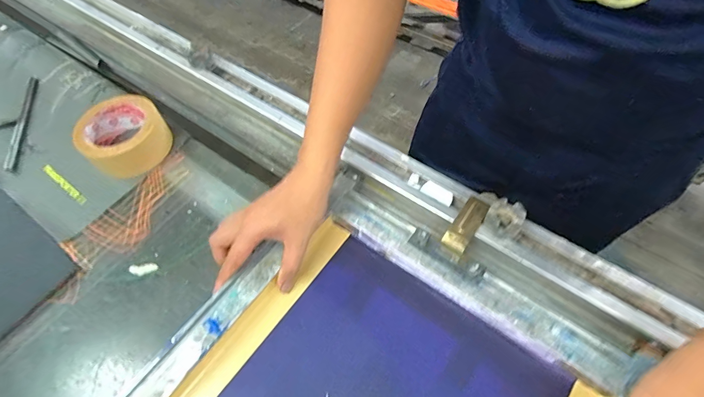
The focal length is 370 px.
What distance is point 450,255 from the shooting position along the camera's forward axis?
40.2cm

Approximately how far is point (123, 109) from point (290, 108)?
0.758 feet

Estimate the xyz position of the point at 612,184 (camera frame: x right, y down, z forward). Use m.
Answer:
(0.335, -0.018, 0.478)

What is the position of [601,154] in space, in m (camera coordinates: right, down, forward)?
(0.311, -0.055, 0.463)

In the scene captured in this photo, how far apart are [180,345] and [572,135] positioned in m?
0.504

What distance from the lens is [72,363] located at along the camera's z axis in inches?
14.85

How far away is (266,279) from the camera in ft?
1.286

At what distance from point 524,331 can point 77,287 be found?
48.5 cm

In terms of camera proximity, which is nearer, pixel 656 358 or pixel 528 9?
pixel 528 9

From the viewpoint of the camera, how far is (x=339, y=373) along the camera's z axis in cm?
36.5

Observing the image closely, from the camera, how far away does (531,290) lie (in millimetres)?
410

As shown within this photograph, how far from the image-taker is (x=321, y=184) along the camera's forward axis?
1.250 feet

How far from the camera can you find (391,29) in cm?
37.5

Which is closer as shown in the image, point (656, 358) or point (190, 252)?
point (656, 358)

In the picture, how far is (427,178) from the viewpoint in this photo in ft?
1.497

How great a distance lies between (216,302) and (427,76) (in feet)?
5.191

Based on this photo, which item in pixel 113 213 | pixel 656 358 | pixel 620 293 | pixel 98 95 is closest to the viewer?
pixel 656 358

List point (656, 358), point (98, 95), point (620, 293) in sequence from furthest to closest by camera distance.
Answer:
1. point (98, 95)
2. point (620, 293)
3. point (656, 358)

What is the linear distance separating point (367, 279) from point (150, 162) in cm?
33.7

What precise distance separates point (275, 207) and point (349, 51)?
17.0 cm

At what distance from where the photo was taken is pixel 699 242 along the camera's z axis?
141.2 cm

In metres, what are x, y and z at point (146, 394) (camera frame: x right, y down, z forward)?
(-0.186, 0.178, 0.336)

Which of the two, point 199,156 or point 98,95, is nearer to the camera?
point 199,156
